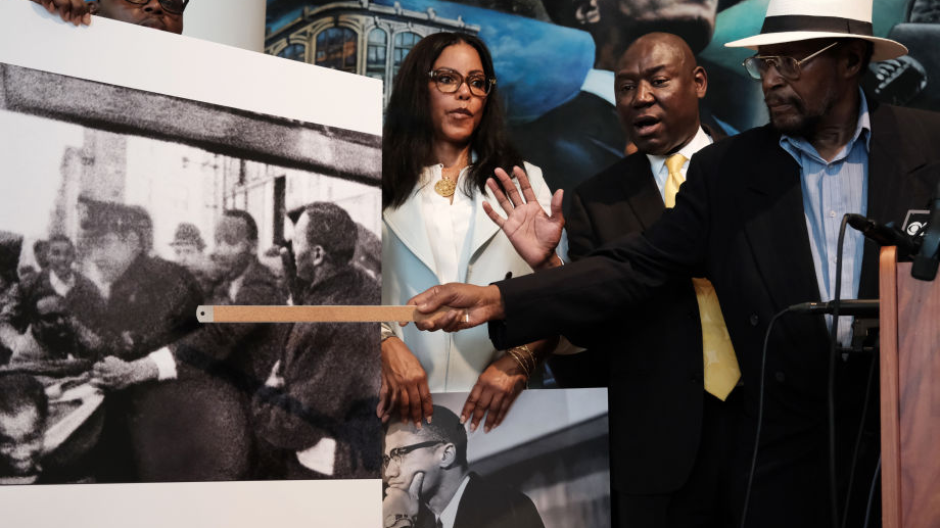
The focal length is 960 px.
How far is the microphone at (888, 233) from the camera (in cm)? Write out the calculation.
Opposite edges: (845, 219), (918, 250)
Real size parallel to the image plane ≈ 12.0 cm
Apparent size = √((918 − 845)² + (250 − 219)²) = 79 px
Distance from the camera = focal length × real size ÷ apparent size = 960 × 12.0 ÷ 79 = 145.8 cm
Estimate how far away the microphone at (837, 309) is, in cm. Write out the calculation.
Opposite edges: (784, 310), (879, 309)
Real size parallel to the image plane ≈ 15.9 cm
Apparent size = √((879 − 784)² + (310 − 309)²) = 95 px
Distance from the camera = focal length × real size ÷ apparent size = 960 × 15.9 ÷ 95 = 160.7 cm
